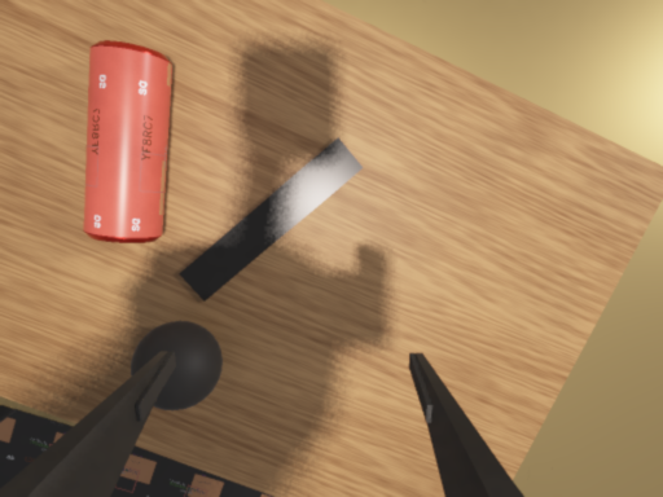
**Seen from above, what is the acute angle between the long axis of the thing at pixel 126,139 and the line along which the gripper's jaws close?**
about 84°

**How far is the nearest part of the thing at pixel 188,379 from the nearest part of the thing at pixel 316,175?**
about 2 centimetres

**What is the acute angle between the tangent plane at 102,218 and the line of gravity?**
about 81°

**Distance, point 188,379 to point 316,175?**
about 18 centimetres

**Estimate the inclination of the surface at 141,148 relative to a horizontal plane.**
about 41°

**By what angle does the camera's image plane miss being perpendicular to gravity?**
about 9°

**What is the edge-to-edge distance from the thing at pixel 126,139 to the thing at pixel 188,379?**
about 6 centimetres

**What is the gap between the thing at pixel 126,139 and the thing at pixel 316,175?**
about 3 centimetres

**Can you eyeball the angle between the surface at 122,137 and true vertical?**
about 76°

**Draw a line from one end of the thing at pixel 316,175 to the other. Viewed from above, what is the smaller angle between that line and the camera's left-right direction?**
about 40°

